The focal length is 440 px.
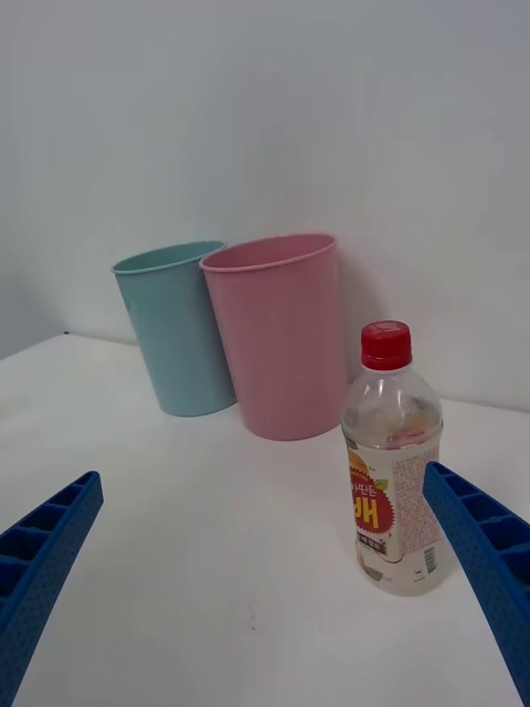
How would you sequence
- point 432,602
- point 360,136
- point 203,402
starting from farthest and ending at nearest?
point 203,402 → point 360,136 → point 432,602

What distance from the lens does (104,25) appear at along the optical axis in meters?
0.624

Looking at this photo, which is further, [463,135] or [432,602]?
[463,135]

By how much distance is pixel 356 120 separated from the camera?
0.482 m

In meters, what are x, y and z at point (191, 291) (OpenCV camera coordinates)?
(-0.089, -0.085, 0.560)

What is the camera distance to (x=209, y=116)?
1.931ft

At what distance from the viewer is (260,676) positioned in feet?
0.975

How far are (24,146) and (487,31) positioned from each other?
847mm

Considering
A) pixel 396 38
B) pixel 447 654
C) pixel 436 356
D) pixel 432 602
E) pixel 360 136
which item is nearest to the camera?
pixel 447 654

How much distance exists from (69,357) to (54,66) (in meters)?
0.555

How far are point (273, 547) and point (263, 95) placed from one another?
51.4 cm

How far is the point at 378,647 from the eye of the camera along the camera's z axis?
0.301 meters

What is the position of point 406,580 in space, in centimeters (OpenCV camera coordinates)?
(11.0, 16.8, 32.3)

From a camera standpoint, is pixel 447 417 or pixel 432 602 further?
pixel 447 417

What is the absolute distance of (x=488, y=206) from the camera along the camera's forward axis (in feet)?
1.453

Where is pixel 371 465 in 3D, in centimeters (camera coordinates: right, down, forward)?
(7.4, 7.2, 28.8)

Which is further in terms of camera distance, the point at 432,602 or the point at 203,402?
the point at 203,402

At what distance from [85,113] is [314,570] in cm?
77.4

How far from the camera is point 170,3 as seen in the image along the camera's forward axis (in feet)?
1.801

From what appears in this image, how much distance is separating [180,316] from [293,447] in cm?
22.2

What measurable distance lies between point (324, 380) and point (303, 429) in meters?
0.066

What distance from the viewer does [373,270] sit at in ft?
1.796

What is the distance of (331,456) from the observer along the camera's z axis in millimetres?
498
